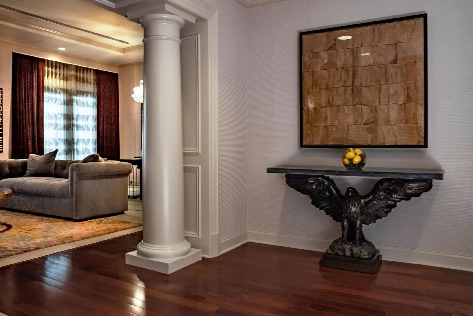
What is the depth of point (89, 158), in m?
5.594
